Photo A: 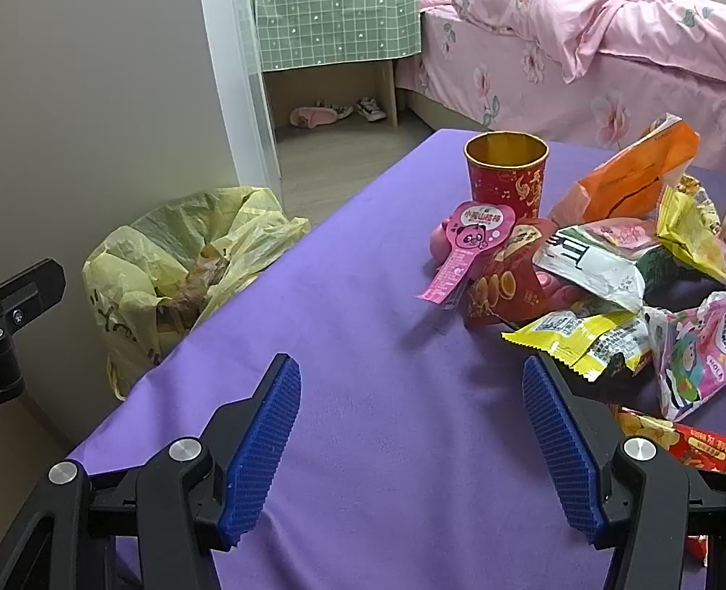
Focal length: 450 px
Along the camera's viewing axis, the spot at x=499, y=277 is twenty-seven centimetres out.
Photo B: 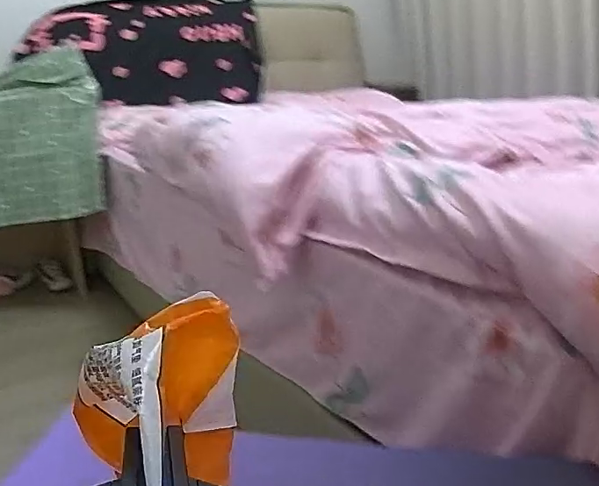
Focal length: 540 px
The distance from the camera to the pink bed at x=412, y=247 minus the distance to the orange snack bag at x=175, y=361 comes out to fifty-three centimetres.
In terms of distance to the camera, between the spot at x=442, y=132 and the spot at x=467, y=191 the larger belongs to the spot at x=442, y=132.
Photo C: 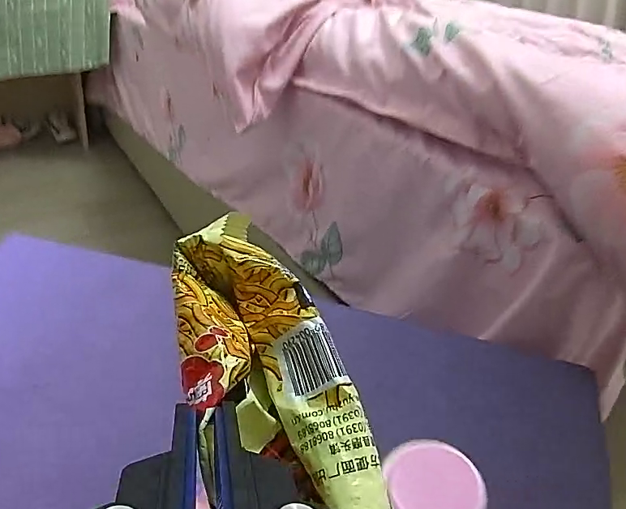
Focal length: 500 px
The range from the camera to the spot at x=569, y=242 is forty centimetres.
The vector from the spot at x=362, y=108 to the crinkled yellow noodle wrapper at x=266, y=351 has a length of fifty centimetres.
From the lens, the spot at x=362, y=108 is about fifty-nine centimetres away.
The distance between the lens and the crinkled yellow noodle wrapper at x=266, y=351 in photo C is thirteen centimetres.
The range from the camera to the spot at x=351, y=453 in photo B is forty-six centimetres.
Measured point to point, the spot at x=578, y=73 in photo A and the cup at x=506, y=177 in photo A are fifty-nine centimetres apart.
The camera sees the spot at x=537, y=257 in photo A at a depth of twenty-four centimetres.
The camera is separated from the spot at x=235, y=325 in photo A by thirty-four centimetres.
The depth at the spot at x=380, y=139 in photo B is ninety-eight centimetres.
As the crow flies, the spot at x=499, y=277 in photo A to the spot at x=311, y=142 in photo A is one hundred eighty-eight centimetres.
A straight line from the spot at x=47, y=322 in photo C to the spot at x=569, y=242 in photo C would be forty-three centimetres long.
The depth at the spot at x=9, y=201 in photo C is one hundred forty-three centimetres.
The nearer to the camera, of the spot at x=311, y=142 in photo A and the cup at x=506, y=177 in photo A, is the cup at x=506, y=177 in photo A.
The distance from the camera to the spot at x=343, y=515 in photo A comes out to twenty-one centimetres.
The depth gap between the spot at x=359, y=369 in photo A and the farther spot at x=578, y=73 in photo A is forty-one centimetres.
